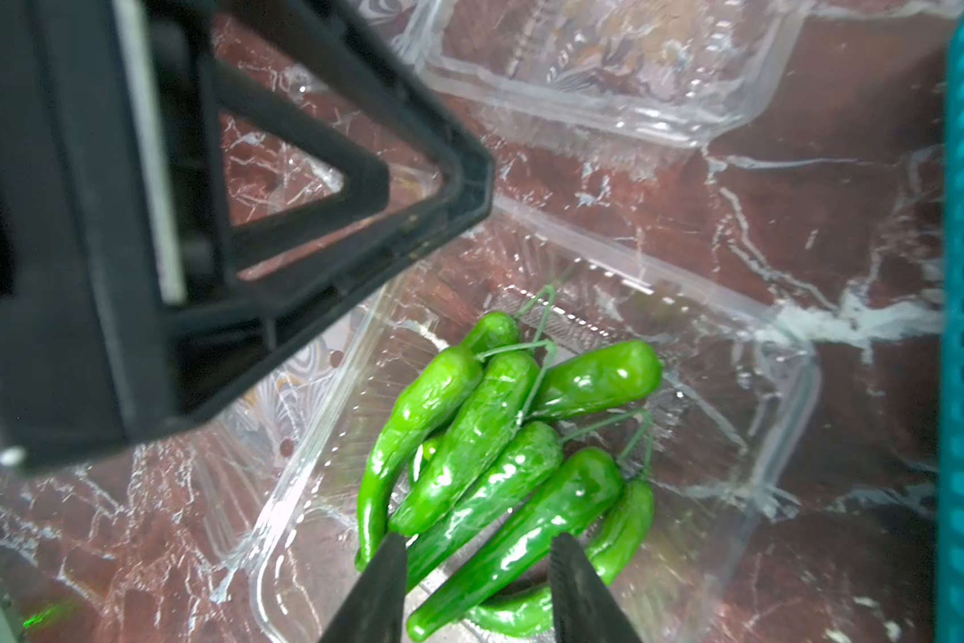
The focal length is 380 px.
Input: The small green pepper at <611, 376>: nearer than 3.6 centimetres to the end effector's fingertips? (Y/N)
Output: N
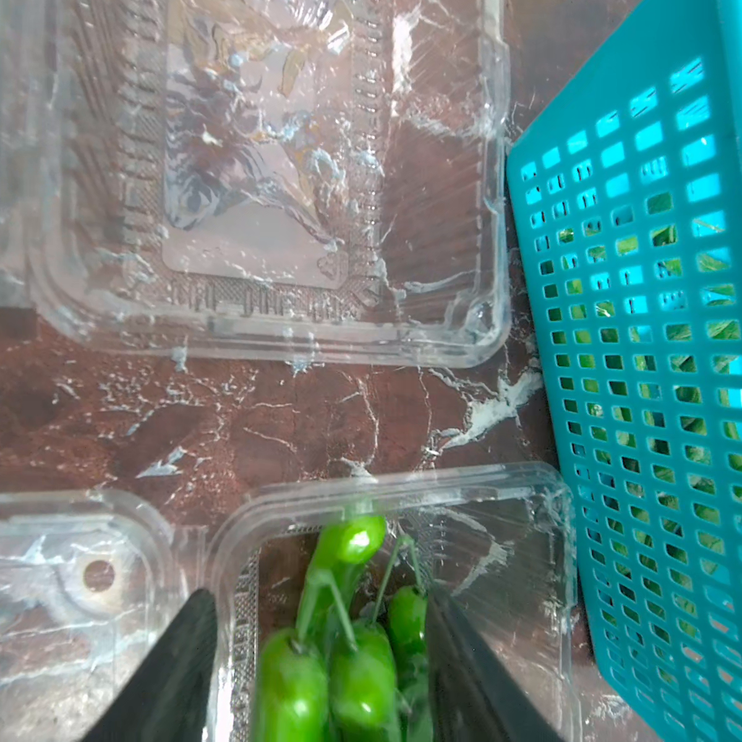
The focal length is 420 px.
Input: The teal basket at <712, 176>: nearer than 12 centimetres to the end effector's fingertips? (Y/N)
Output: N
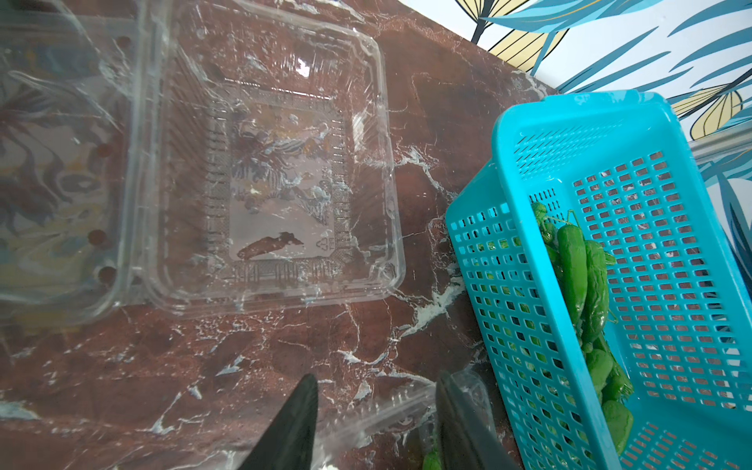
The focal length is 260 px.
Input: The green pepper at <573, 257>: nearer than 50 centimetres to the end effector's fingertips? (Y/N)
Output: Y
